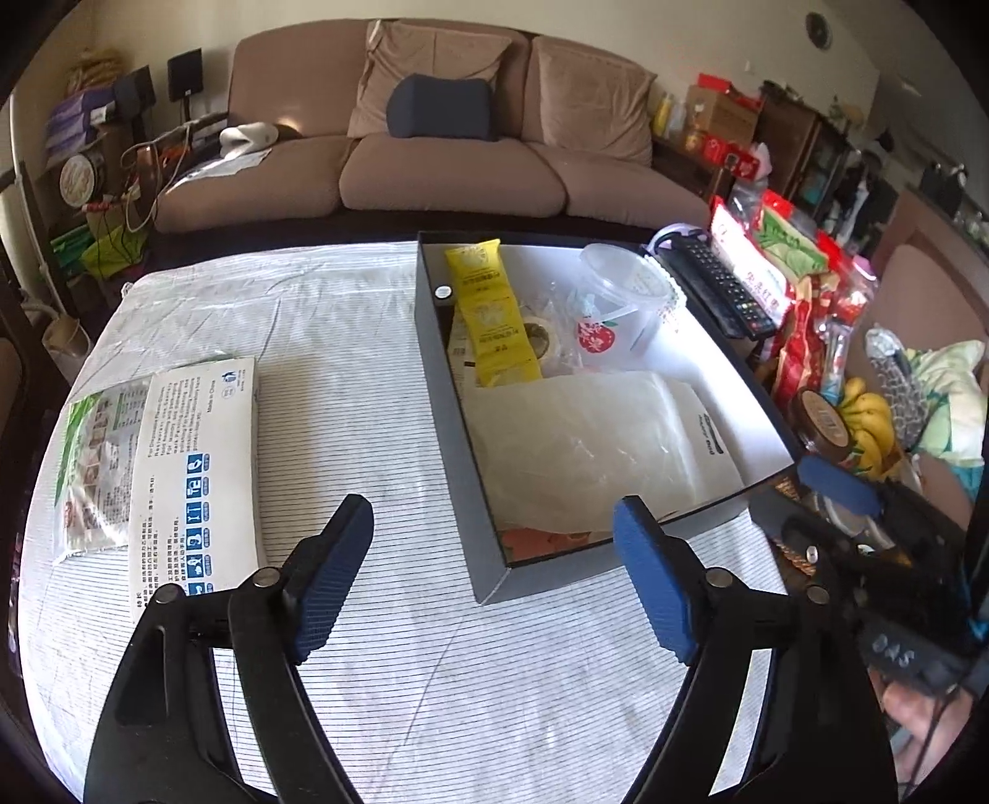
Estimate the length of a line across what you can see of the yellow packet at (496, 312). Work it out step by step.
Physical size ≈ 5.9 cm
Edges: (463, 322), (518, 307)
Size in pixels = √((518 - 463)² + (322 - 307)²) = 57 px
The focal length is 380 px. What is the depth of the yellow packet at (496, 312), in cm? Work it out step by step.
Distance from the camera = focal length × physical size / size in pixels = 380 × 5.9 / 57 = 39.3 cm
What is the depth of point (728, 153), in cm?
138.9
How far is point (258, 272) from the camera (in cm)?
45.8
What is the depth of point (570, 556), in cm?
17.6
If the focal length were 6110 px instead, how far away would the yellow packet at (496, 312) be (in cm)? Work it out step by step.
Distance from the camera = focal length × physical size / size in pixels = 6110 × 5.9 / 57 = 632.4 cm
